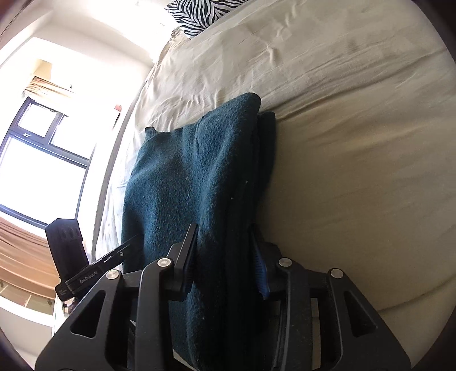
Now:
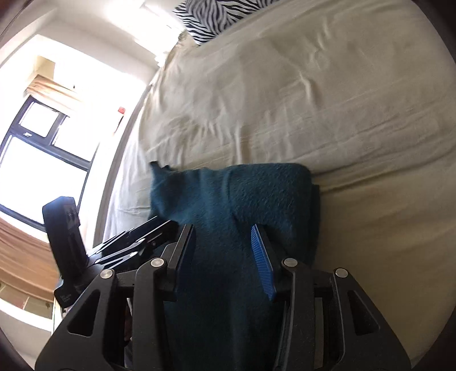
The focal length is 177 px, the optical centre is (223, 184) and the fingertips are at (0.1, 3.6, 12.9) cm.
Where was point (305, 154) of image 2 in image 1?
[265, 96]
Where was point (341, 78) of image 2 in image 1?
[298, 42]
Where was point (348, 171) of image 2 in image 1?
[298, 100]
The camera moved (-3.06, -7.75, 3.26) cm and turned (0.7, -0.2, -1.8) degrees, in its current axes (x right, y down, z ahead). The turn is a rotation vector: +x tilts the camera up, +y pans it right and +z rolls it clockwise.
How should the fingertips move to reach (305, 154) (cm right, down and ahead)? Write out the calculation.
Match in image 1: (265, 96)
Lens distortion: too large to triangulate
Depth ≈ 17.7 cm
Right of the camera ≈ 9.0 cm
Down from the camera ≈ -3.3 cm
From the fingertips = (right, down, depth) - fingertips = (9.0, -3.3, 17.7) - (0.1, 3.6, 12.9) = (8.9, -6.9, 4.8) cm
If I closed now, would that point be between the fingertips? no
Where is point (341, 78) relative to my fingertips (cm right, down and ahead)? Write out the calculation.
Match in image 1: (298, 42)
Lens distortion: too large to triangulate
Depth ≈ 16.3 cm
Right of the camera ≈ 15.5 cm
Down from the camera ≈ -13.9 cm
From the fingertips = (right, down, depth) - fingertips = (15.5, -13.9, 16.3) - (0.1, 3.6, 12.9) = (15.4, -17.5, 3.4) cm
If I closed now, would that point be between the fingertips? no
